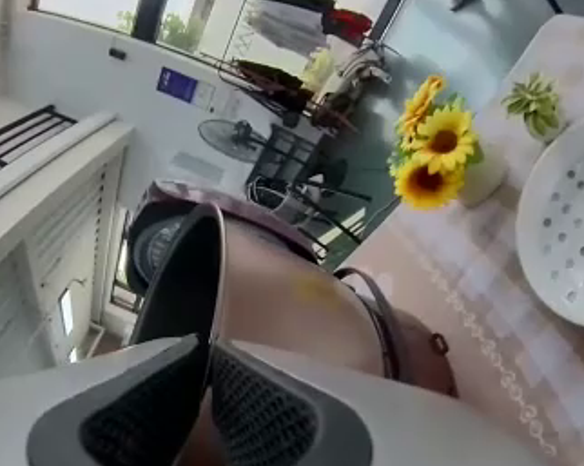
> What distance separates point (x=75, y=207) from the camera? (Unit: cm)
Around 268 centimeters.
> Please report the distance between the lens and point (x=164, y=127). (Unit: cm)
It's roughly 292 centimeters from the lens.
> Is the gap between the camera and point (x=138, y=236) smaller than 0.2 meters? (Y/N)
N
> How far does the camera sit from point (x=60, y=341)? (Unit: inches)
I'd estimate 130 inches.
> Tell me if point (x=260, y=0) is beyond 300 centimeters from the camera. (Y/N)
N
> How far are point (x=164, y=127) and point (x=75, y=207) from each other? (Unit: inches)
Roughly 60 inches in a straight line.
